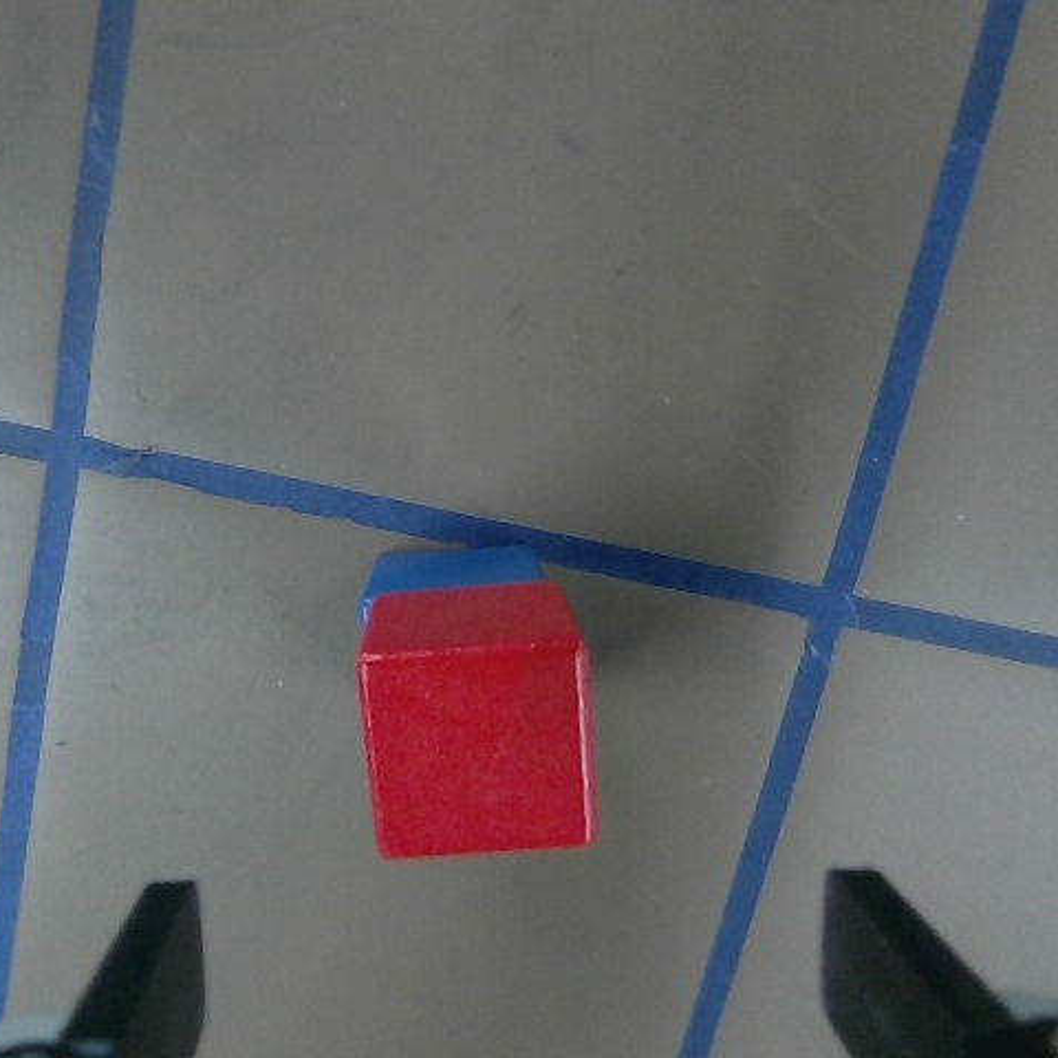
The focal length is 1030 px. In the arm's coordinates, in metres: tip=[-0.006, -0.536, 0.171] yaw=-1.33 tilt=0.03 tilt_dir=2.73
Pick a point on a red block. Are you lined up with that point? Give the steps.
Red block: at (472, 673)
Spot straight below the gripper: (490, 755)
Error right in the picture ≈ -0.003 m
Error up in the picture ≈ 0.019 m
Picture right, in the arm's axes = (cos(yaw), sin(yaw)) = (cos(-1.33), sin(-1.33)) = (0.238, -0.971)
Picture up, in the arm's axes = (-sin(yaw), cos(yaw)) = (0.971, 0.238)
Move = error right * picture right + error up * picture up = -0.003 * (0.238, -0.971) + 0.019 * (0.971, 0.238) = (0.018, 0.007) m
Goal = tip + move = (-0.006, -0.536) + (0.018, 0.007) = (0.012, -0.529) m
Distance to move = sqrt(0.018^2 + 0.007^2) = 0.019 m
Lined up (within 0.02 m)? 0.019 < 0.02, so yes
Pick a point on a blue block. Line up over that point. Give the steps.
Blue block: at (404, 571)
Spot straight below the gripper: (490, 755)
Error right in the picture ≈ -0.021 m
Error up in the picture ≈ 0.028 m
Picture right, in the arm's axes = (cos(yaw), sin(yaw)) = (cos(-1.33), sin(-1.33)) = (0.238, -0.971)
Picture up, in the arm's axes = (-sin(yaw), cos(yaw)) = (0.971, 0.238)
Move = error right * picture right + error up * picture up = -0.021 * (0.238, -0.971) + 0.028 * (0.971, 0.238) = (0.022, 0.027) m
Goal = tip + move = (-0.006, -0.536) + (0.022, 0.027) = (0.016, -0.509) m
Distance to move = sqrt(0.022^2 + 0.027^2) = 0.035 m
Lined up before the move (within 0.02 m)? 0.035 >= 0.02, so no
